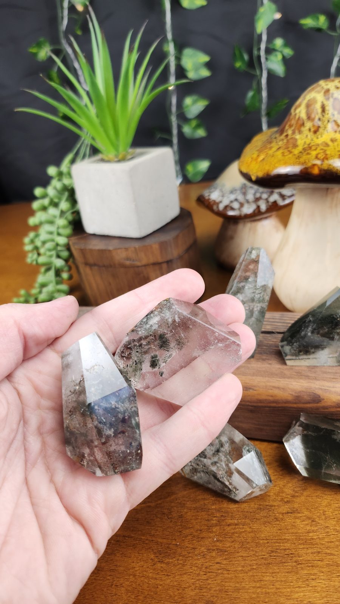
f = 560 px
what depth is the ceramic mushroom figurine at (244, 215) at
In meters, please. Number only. 0.45
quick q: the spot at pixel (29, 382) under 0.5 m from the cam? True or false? True.
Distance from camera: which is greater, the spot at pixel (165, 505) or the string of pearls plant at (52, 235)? string of pearls plant at (52, 235)
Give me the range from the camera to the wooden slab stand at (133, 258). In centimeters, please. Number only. 41
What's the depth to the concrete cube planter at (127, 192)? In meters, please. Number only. 0.39
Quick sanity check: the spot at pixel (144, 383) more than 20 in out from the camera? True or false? False.
